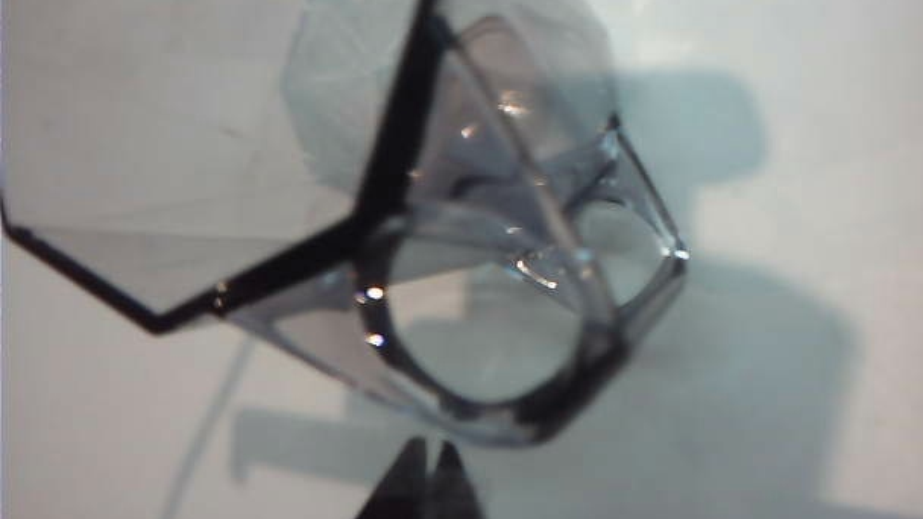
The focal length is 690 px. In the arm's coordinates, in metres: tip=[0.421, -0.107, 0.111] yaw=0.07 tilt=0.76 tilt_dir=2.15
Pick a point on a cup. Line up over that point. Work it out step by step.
Cup: at (305, 50)
Where the gripper would land: (595, 389)
Gap right in the picture ≈ -0.092 m
Gap up in the picture ≈ 0.094 m
Picture right, in the arm's axes = (cos(yaw), sin(yaw)) = (cos(0.07), sin(0.07)) = (0.998, 0.070)
Picture up, in the arm's axes = (-sin(yaw), cos(yaw)) = (-0.070, 0.998)
Move = gap right × picture right + gap up × picture up = -0.092 × (0.998, 0.070) + 0.094 × (-0.070, 0.998) = (-0.098, 0.087) m
Goal = tip + move = (0.421, -0.107) + (-0.098, 0.087) = (0.323, -0.020) m
Distance to move = √((-0.098)² + 0.087²) = 0.131 m
Already lined up (within 0.02 m)? 0.131 ≥ 0.02, so no
